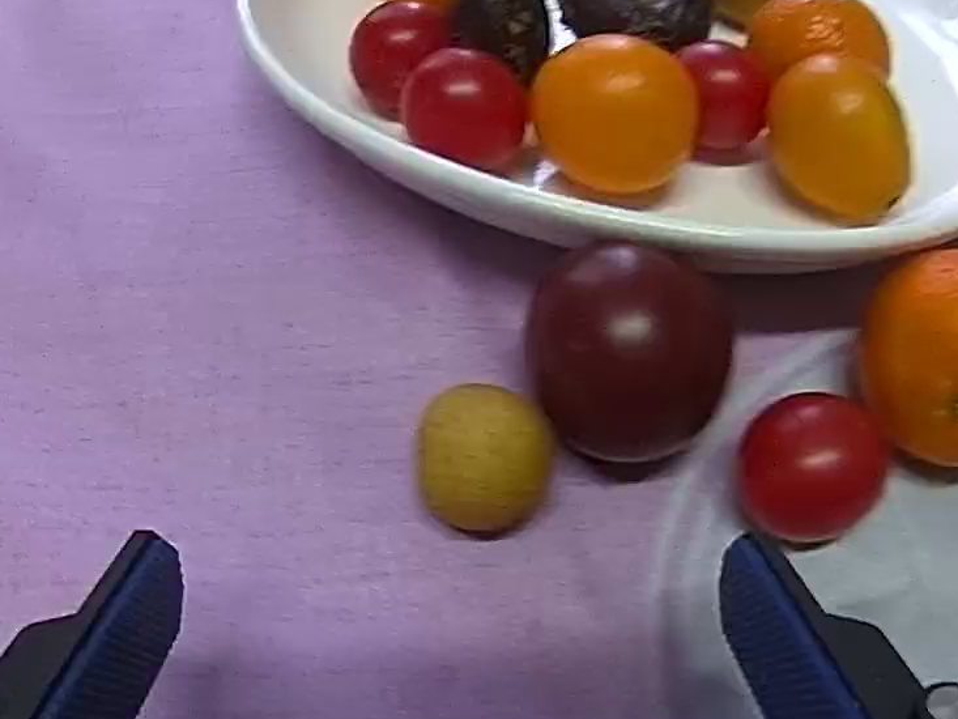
> Look at the small yellow fruit located at (485, 443): is the red tomato located at (812, 455) to its left or its right in the photo?
right
> Is a gripper opening of 54 mm wide enough to fit around the small yellow fruit located at (485, 443)? (Y/N)
Y
